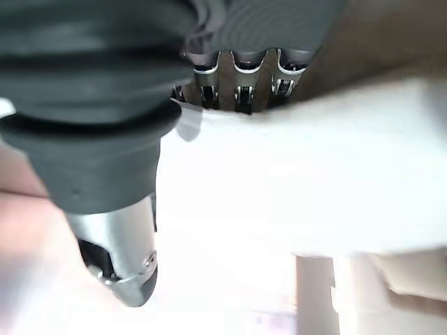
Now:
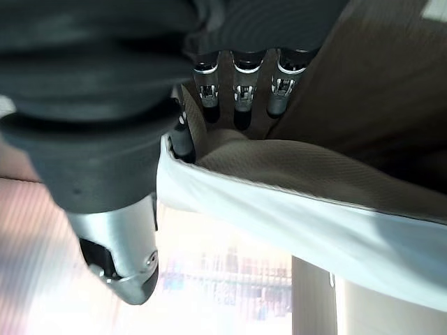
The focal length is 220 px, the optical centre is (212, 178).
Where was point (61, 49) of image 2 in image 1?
on the gripper
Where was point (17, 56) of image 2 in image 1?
on the gripper
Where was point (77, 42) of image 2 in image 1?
on the gripper
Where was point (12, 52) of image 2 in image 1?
on the gripper
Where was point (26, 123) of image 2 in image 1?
on the gripper
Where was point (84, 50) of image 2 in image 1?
on the gripper
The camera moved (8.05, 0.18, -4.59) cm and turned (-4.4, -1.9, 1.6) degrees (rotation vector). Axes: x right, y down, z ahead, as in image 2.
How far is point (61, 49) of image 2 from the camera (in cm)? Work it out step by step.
Match in image 1: it moves with the camera, so can't triangulate
Depth ≈ 9.3 cm
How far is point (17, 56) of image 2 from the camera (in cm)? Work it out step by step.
Match in image 1: it moves with the camera, so can't triangulate
Depth ≈ 9.4 cm
